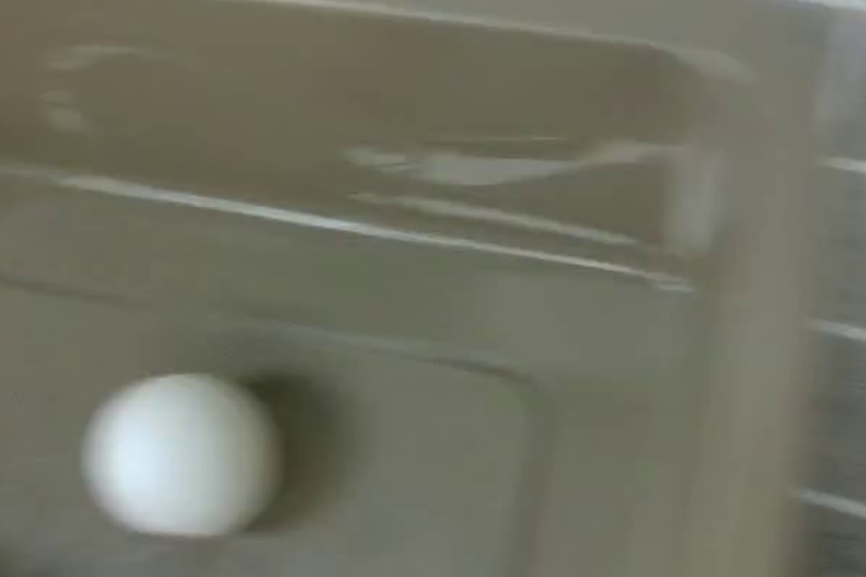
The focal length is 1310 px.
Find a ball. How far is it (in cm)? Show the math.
Position in the image: (181, 449)
Edge pixels: (83, 455), (279, 455)
Size in the image = 279 − 83 = 196 px
Real size ≈ 4.5 cm
Distance from the camera = focal length × real size / size in the image = 1310 × 4.5 / 196 = 30.1 cm
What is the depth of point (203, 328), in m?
0.344
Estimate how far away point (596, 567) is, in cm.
30.6
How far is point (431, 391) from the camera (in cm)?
32.5
